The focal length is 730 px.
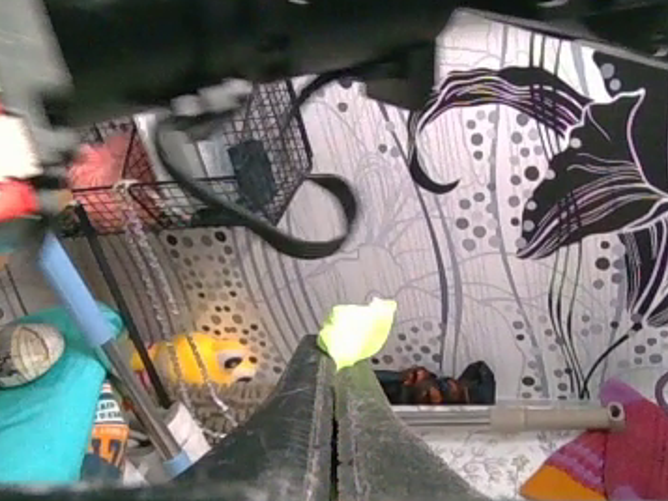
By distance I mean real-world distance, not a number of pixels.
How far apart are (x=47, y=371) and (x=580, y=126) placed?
0.54m

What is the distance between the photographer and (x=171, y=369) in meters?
0.80

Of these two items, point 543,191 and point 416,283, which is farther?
point 416,283

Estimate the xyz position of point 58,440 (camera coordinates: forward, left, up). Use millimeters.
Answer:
(554, 211, -146)

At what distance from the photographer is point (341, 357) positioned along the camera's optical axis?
13.4cm

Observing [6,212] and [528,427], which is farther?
[528,427]

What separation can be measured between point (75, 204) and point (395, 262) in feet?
1.18

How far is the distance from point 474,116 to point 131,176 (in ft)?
1.11

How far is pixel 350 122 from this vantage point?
2.536 ft

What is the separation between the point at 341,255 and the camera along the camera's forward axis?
0.87 metres

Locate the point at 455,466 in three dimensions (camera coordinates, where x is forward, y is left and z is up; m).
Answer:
(0.775, -0.131, -0.233)

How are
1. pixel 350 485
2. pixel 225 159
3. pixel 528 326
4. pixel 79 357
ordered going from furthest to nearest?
pixel 528 326 → pixel 225 159 → pixel 79 357 → pixel 350 485

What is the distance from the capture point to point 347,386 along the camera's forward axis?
0.12 metres

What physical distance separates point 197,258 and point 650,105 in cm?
55.3

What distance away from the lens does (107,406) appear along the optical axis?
0.61 m

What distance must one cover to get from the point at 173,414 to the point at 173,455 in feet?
0.13

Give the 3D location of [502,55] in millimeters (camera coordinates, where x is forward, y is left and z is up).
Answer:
(690, -158, 183)

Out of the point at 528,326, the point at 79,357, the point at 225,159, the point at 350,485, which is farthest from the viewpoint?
the point at 528,326

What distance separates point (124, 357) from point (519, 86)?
0.45 meters

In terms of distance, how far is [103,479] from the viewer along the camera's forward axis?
23.25 inches

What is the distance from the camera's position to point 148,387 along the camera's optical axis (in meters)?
0.71

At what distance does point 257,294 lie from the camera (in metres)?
0.94

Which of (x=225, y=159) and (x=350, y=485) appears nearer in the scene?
(x=350, y=485)
